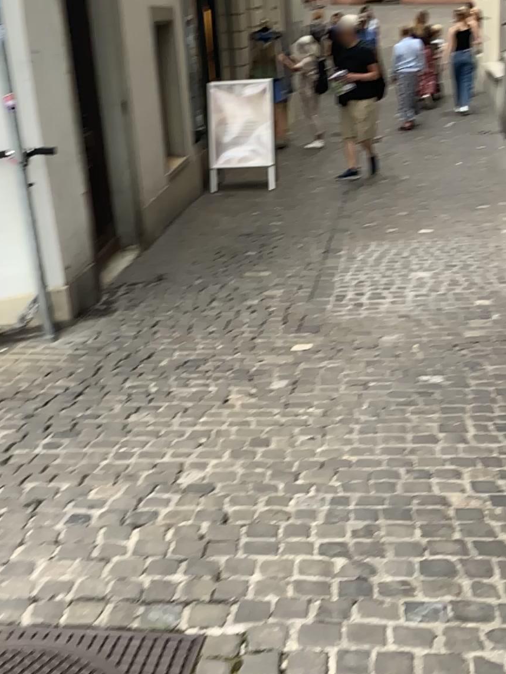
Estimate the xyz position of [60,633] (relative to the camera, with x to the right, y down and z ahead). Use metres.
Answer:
(-0.47, 0.73, 2.30)

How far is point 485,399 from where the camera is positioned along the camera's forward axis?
3752 millimetres

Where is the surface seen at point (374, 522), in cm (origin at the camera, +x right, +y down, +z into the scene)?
(36, 55, 278)

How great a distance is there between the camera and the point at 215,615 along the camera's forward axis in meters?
2.33

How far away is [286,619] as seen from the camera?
2.29 m

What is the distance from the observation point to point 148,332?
4.89 meters

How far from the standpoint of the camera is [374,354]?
4.40 m

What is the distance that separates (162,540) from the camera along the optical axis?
2742 mm

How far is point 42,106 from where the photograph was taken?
192 inches

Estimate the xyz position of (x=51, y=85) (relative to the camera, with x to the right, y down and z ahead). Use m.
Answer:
(-1.04, -1.31, 4.97)

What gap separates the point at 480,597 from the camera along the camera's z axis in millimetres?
2332

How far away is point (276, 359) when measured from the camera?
4.40 metres
